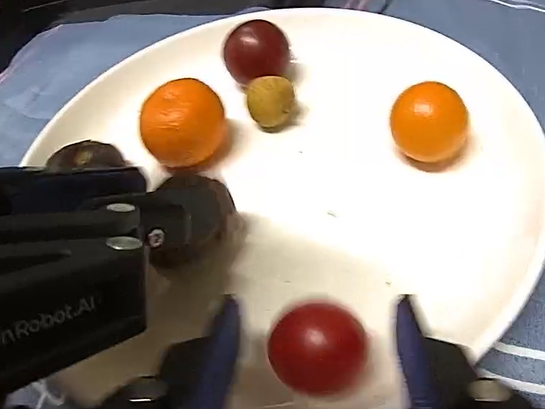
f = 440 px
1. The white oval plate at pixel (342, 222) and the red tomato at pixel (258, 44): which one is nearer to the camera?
white oval plate
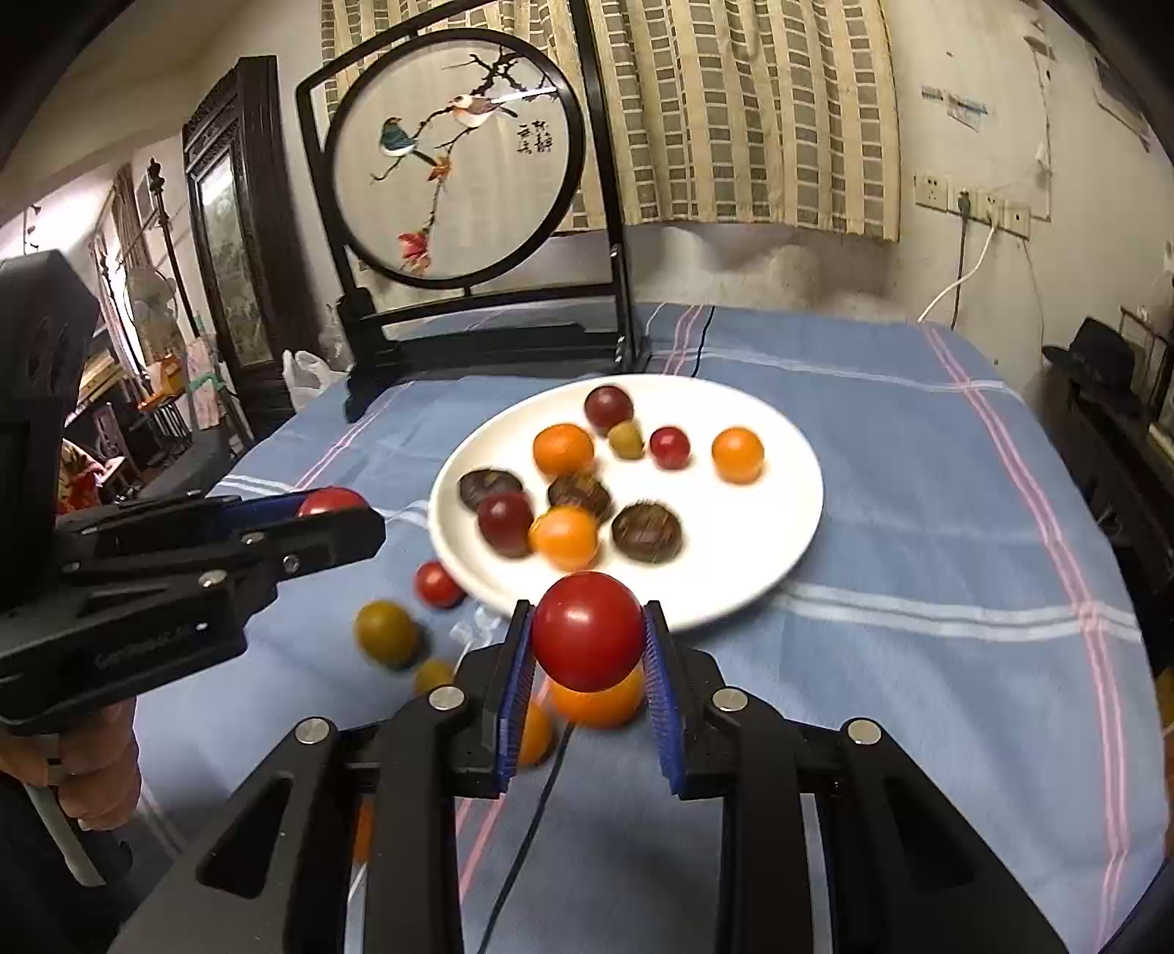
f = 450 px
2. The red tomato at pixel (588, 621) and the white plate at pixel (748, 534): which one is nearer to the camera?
red tomato
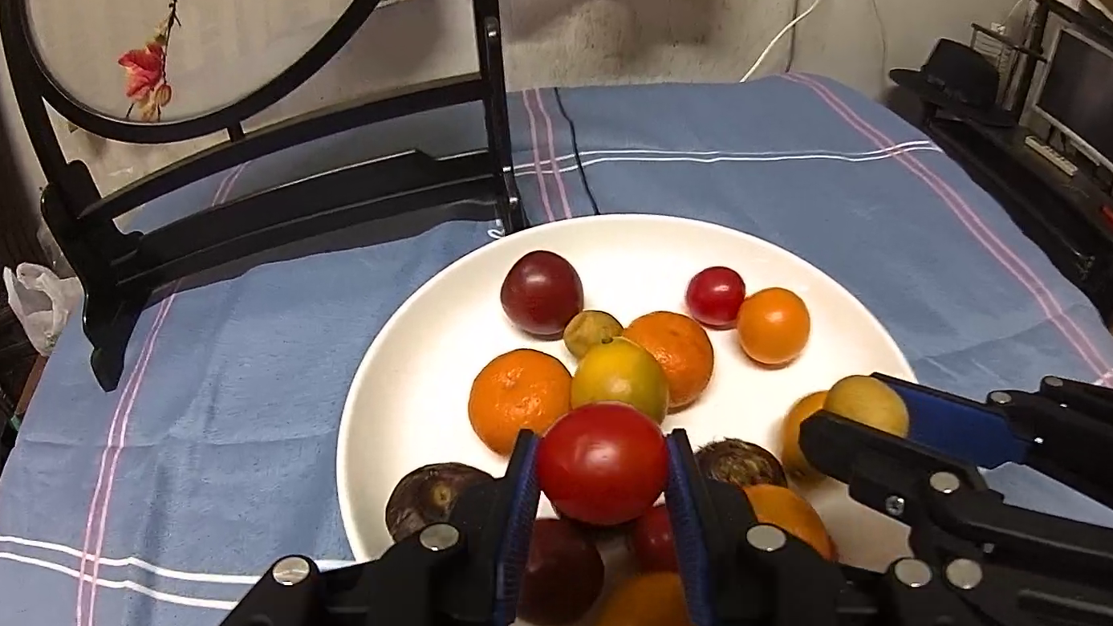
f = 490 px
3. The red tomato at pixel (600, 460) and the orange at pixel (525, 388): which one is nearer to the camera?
red tomato
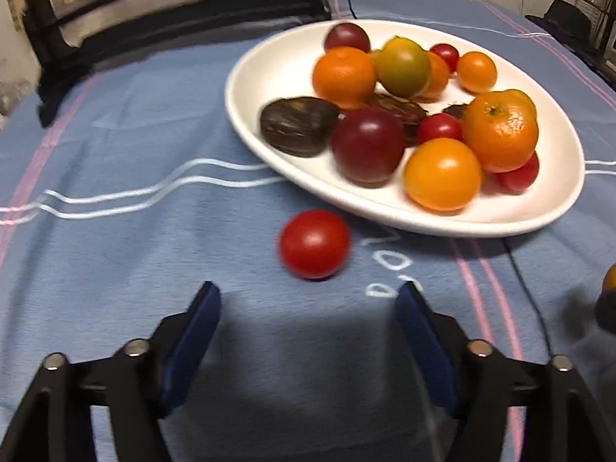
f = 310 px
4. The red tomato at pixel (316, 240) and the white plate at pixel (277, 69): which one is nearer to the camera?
red tomato
